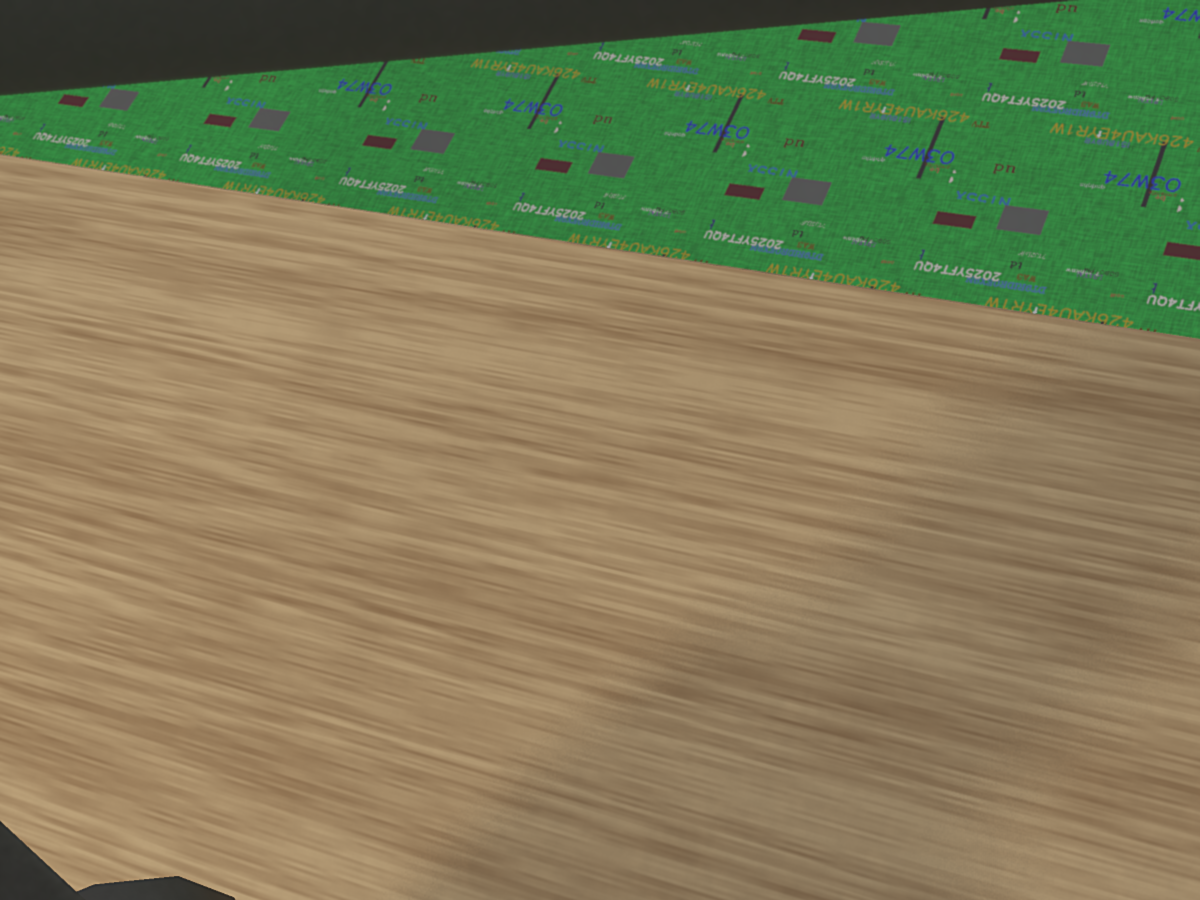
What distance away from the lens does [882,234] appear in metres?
1.723

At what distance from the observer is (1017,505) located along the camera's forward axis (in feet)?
1.925

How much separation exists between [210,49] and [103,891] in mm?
304

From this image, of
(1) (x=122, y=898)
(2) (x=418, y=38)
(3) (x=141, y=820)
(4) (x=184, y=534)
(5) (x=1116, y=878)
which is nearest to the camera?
(2) (x=418, y=38)

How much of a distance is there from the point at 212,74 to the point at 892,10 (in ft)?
0.238

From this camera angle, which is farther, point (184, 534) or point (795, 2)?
point (184, 534)

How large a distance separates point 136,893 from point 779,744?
0.647 feet

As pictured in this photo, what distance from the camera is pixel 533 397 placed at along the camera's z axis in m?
0.661

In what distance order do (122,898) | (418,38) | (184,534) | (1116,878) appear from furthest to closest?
1. (184,534)
2. (1116,878)
3. (122,898)
4. (418,38)

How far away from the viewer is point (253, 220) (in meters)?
0.749

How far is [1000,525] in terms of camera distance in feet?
1.917

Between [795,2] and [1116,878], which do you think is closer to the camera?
[795,2]

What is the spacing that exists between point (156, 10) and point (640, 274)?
512mm

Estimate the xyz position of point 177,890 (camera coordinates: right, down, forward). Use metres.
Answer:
(-0.098, 0.102, 0.453)

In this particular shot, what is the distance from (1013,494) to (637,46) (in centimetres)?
142.1

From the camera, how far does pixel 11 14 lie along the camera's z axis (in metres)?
0.166

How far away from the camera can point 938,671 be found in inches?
22.15

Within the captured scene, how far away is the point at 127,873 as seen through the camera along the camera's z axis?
598 millimetres

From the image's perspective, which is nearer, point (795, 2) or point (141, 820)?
point (795, 2)

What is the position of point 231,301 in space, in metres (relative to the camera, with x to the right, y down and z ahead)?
(-0.137, -0.055, 0.727)

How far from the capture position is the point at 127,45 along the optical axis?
176mm

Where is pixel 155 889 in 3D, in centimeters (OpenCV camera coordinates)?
(-10.3, 10.1, 45.0)

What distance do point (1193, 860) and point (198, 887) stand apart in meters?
0.256
